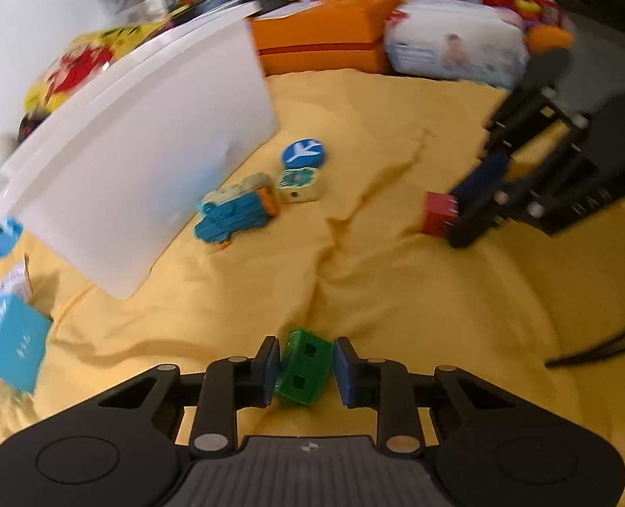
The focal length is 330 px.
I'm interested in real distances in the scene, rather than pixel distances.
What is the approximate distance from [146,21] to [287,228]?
54.2 cm

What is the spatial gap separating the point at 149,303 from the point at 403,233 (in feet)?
0.622

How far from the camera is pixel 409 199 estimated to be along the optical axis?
21.7cm

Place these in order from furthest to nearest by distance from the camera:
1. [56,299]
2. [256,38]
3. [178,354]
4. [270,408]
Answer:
1. [256,38]
2. [56,299]
3. [178,354]
4. [270,408]

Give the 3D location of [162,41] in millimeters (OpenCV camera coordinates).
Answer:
(-176, -258, 298)

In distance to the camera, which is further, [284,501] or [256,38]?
[256,38]

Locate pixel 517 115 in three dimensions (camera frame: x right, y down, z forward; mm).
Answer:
(125, -86, 157)

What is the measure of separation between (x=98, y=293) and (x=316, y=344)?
8.46 inches

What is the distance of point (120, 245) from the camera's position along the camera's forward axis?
213 mm

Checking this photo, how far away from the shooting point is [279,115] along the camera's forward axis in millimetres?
333

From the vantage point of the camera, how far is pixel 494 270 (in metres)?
0.169

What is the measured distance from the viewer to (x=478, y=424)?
0.060m

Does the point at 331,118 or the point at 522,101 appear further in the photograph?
the point at 331,118

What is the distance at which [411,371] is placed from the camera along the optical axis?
0.150 metres

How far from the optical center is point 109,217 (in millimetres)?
198

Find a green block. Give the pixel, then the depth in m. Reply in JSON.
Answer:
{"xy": [304, 369], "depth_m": 0.152}

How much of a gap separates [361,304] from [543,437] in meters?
0.133

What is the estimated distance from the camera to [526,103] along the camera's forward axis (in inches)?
6.19
